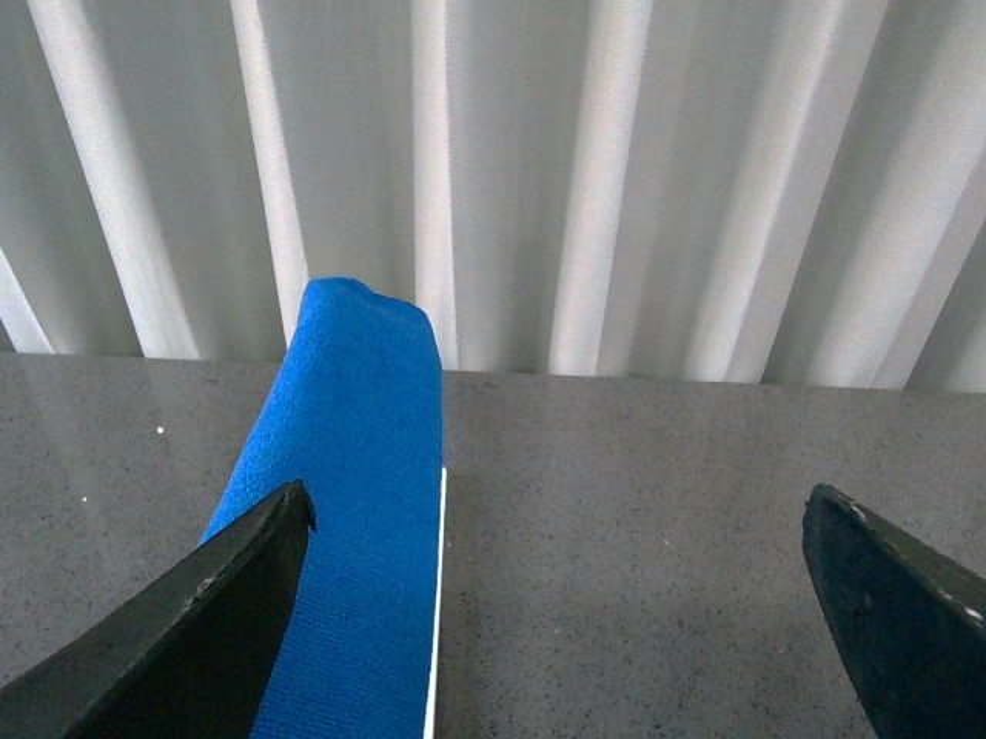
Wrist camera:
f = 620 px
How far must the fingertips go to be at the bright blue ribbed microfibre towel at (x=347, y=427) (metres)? 0.198 m.
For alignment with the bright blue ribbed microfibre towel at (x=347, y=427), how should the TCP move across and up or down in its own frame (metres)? 0.076 m left and 0.093 m down.
